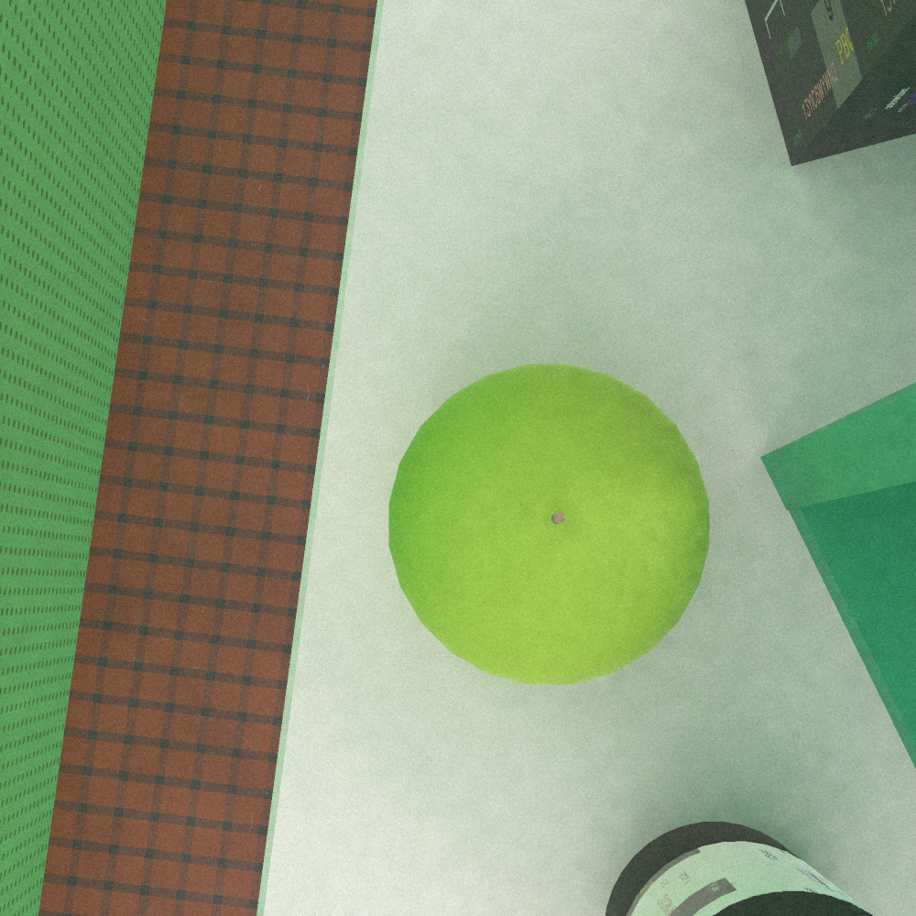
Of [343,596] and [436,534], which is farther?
[343,596]

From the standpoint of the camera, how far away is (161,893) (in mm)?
1268

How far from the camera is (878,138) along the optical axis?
50.7cm

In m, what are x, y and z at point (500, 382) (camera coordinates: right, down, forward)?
(0.010, -0.018, 0.455)

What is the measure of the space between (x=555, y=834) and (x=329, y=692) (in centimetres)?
7.2

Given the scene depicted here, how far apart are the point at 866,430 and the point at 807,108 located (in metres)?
0.127

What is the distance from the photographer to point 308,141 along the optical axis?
51.35 inches

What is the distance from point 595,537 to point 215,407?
88.2 centimetres

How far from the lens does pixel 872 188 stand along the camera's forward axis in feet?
1.687

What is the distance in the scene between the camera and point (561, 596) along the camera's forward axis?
1.427ft

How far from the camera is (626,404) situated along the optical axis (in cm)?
45.0

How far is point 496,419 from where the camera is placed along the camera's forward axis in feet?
1.455

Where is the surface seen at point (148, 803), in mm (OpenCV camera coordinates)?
(-211, 236, 1272)

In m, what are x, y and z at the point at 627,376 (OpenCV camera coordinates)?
(0.046, -0.022, 0.510)

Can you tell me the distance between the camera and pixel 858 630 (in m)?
0.491

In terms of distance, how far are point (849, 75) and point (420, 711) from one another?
0.200 metres

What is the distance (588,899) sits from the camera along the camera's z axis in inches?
19.71

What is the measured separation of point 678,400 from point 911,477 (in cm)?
14.6

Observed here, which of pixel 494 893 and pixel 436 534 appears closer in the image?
pixel 436 534

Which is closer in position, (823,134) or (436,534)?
(436,534)

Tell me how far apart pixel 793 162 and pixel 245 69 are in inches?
33.66
